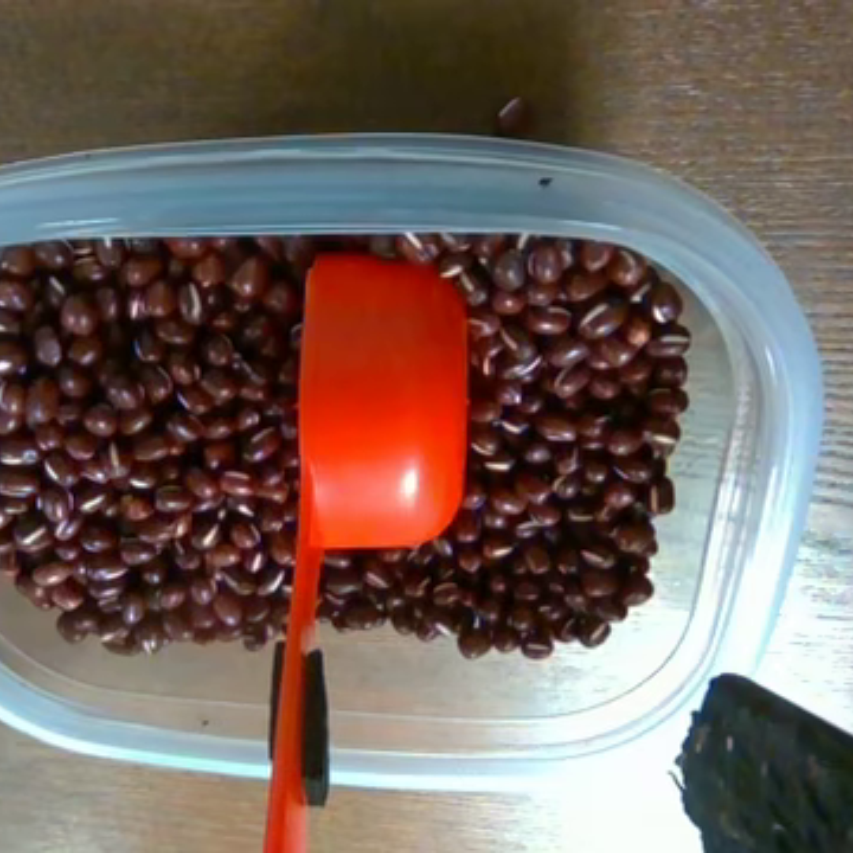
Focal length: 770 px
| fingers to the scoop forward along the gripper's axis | 2.2 inches |
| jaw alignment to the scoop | 0.3 inches to the right / 1.3 inches up |
